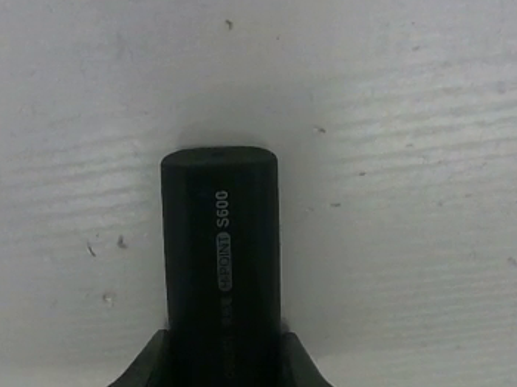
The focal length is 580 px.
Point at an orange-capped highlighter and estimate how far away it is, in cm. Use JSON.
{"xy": [219, 189], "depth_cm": 11.5}
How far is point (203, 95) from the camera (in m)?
0.117
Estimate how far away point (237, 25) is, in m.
0.110
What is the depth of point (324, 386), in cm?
11.0
